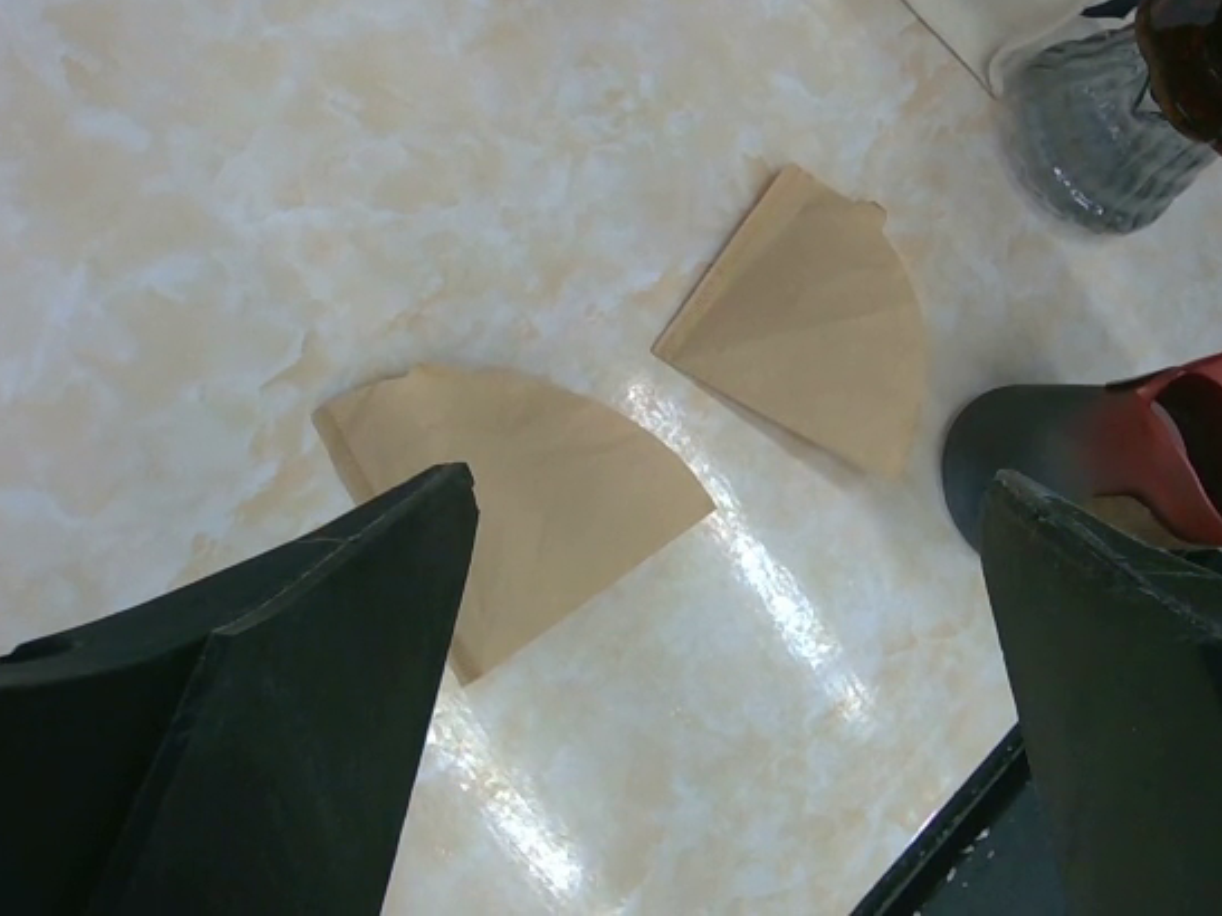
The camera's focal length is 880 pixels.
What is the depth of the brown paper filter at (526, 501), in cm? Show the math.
True size ≈ 10.4 cm
Endpoints: (437, 366), (590, 596)
Apparent size = √((590 − 437)² + (596 − 366)²) = 276 px
Distance from the camera = focal length × true size / apparent size = 880 × 10.4 / 276 = 33.2 cm
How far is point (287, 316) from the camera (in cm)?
32.1
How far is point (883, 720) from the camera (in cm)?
37.7
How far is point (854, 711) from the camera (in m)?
0.37
